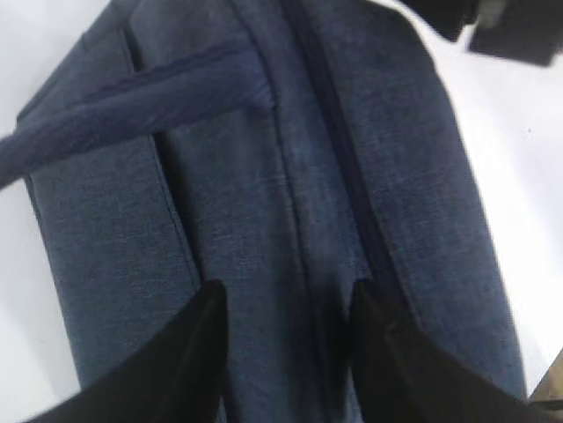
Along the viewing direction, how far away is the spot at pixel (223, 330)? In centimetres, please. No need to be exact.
I'd estimate 11 cm.
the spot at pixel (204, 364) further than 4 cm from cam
yes
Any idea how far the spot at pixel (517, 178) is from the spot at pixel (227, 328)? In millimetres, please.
Close to 468 mm.
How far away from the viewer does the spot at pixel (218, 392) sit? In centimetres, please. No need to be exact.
I'd say 11 cm.
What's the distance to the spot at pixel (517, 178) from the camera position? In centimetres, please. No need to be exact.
It's roughly 49 cm from the lens.
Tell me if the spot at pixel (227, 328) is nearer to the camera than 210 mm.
yes
